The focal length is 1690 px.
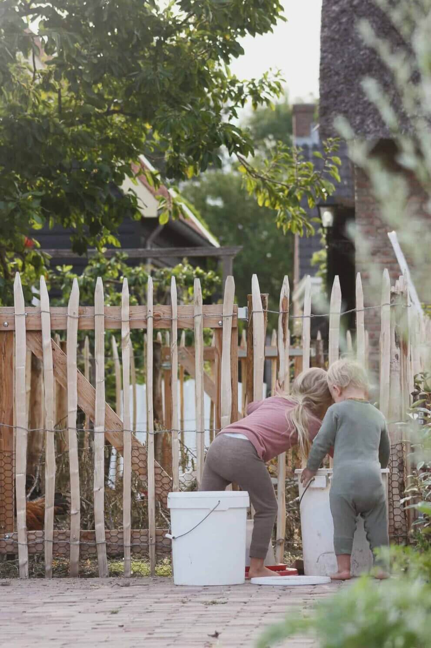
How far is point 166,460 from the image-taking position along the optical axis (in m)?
15.6

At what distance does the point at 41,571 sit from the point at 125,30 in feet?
16.9

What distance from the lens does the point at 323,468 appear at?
9008 mm

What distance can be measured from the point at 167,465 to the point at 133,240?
48.5ft

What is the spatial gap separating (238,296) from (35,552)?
68044 millimetres

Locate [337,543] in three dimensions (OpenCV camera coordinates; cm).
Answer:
(60, 109, 840)

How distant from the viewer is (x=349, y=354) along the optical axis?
8.34m

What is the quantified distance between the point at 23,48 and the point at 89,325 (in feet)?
12.6

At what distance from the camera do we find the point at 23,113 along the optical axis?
13891mm

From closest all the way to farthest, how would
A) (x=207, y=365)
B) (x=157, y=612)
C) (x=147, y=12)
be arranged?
(x=157, y=612)
(x=147, y=12)
(x=207, y=365)

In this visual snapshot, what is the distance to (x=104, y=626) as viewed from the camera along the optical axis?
625cm

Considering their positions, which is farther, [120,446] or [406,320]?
[120,446]

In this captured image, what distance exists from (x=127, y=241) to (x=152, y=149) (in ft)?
41.2

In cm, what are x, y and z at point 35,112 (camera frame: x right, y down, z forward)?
(-155, -182, 1459)

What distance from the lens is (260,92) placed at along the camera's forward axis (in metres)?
16.1

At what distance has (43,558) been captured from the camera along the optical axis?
11.0 m

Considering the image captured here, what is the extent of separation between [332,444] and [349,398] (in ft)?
0.83

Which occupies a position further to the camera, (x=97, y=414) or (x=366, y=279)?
(x=366, y=279)

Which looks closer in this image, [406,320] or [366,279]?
[406,320]

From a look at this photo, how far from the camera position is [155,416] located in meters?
16.8

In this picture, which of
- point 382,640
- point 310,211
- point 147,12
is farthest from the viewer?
point 310,211

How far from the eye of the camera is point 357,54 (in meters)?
17.2

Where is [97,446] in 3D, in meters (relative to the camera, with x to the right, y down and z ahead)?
(-0.67, 0.70, 9.69)
